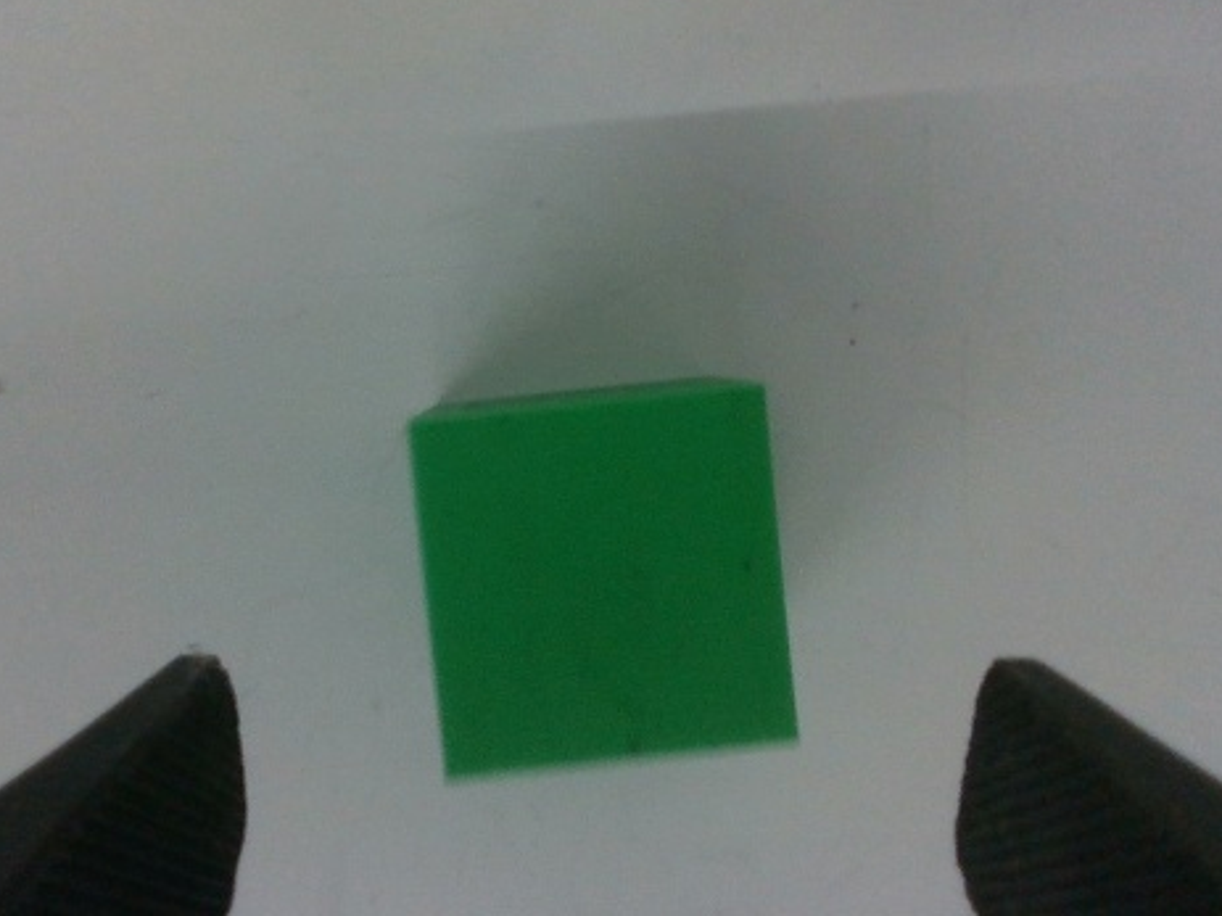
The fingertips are 0.096m off the table.
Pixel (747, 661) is 0.050m above the table.
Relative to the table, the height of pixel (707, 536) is 0.050m.
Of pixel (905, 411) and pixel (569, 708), pixel (905, 411) is lower.
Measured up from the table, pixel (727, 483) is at 0.049m.
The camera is 0.210m above the table.
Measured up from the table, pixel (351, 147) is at 0.000m.
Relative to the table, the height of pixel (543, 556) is 0.049m.
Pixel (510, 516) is 0.049m above the table.
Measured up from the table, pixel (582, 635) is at 0.050m.
